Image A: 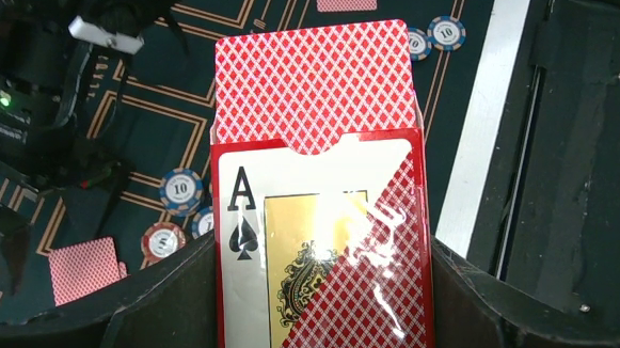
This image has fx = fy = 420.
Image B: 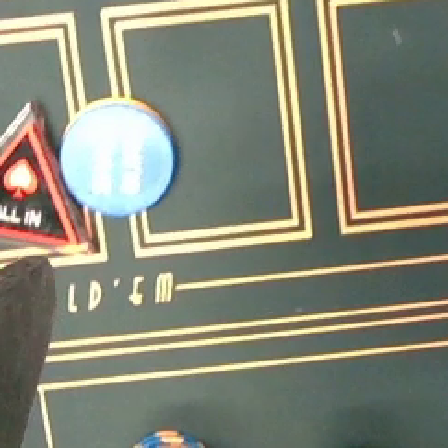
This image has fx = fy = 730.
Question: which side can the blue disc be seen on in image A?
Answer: Right.

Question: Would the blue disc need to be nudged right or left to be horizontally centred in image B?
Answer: Right.

